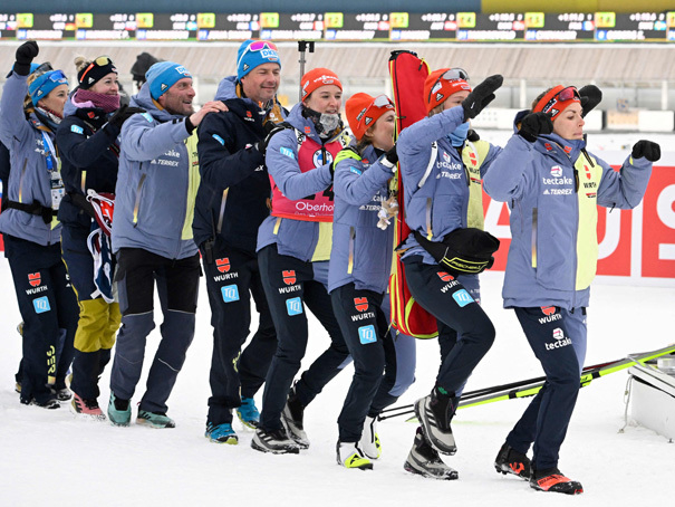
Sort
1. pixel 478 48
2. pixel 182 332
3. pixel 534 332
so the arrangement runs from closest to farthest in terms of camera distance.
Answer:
pixel 534 332
pixel 182 332
pixel 478 48

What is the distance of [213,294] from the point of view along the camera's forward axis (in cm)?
1140

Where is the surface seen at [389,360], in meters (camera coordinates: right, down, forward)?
(0.24, 0.49, 10.53)

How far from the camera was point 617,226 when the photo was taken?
21.0 metres

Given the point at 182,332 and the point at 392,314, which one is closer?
the point at 392,314

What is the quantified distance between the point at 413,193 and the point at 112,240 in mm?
2750

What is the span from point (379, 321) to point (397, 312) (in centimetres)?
37

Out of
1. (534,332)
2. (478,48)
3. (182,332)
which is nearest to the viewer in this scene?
(534,332)

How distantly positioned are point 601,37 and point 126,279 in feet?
116

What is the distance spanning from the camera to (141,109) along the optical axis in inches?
471

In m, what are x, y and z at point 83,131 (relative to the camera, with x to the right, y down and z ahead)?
(-1.37, -0.66, 12.35)

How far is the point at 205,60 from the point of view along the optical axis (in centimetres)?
5156

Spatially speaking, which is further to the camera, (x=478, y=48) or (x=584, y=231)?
(x=478, y=48)

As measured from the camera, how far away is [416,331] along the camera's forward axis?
10125mm

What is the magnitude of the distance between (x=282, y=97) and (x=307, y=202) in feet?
137

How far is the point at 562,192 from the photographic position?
944cm

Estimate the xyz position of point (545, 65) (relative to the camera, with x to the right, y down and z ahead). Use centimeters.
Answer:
(433, -392, 4775)

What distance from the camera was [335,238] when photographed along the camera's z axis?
1034 cm

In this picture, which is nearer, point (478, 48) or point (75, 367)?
point (75, 367)

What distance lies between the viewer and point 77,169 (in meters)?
12.5

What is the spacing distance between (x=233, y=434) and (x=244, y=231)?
101 cm

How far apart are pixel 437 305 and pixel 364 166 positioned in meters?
0.85

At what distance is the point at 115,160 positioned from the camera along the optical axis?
12602mm
